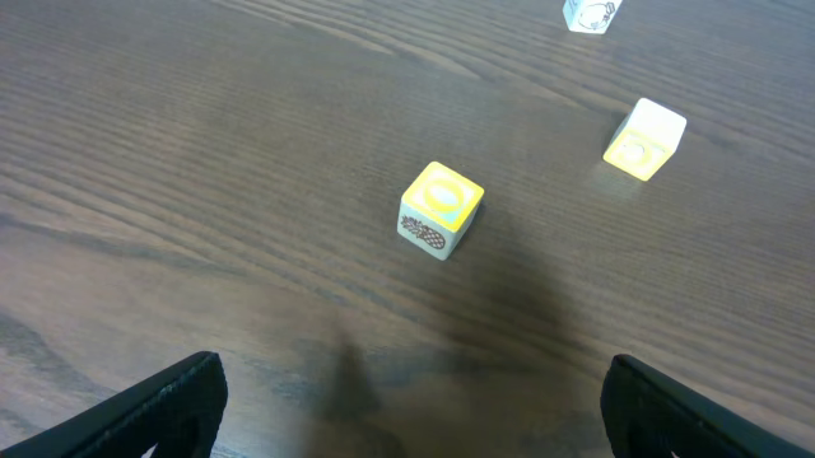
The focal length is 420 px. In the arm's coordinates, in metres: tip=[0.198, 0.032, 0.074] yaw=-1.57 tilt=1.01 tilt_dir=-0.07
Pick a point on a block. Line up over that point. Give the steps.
Block: pixel (442, 196)
Where the gripper would land: (385, 421)
Error right in the image ≈ 0.021 m
Error up in the image ≈ 0.092 m
Image right, in the arm's axes = (cos(yaw), sin(yaw)) = (cos(-1.57), sin(-1.57)) = (0.001, -1.000)
Image up, in the arm's axes = (-sin(yaw), cos(yaw)) = (1.000, 0.001)
Move = error right × image right + error up × image up = 0.021 × (0.001, -1.000) + 0.092 × (1.000, 0.001) = (0.092, -0.021) m
New position = tip + move = (0.198, 0.032) + (0.092, -0.021) = (0.290, 0.011) m
Length of the move = √(0.092² + (-0.021)²) = 0.094 m
Lined up already (within 0.02 m)? 0.094 ≥ 0.02, so no
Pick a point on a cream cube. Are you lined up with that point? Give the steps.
Cream cube: pixel (595, 18)
Where the gripper would land: (385, 421)
Error right in the image ≈ 0.149 m
Error up in the image ≈ 0.280 m
Image right, in the arm's axes = (cos(yaw), sin(yaw)) = (cos(-1.57), sin(-1.57)) = (0.001, -1.000)
Image up, in the arm's axes = (-sin(yaw), cos(yaw)) = (1.000, 0.001)
Move = error right × image right + error up × image up = 0.149 × (0.001, -1.000) + 0.280 × (1.000, 0.001) = (0.280, -0.149) m
New position = tip + move = (0.198, 0.032) + (0.280, -0.149) = (0.478, -0.117) m
Length of the move = √(0.280² + (-0.149)²) = 0.317 m
Lined up (within 0.02 m)? 0.317 ≥ 0.02, so no
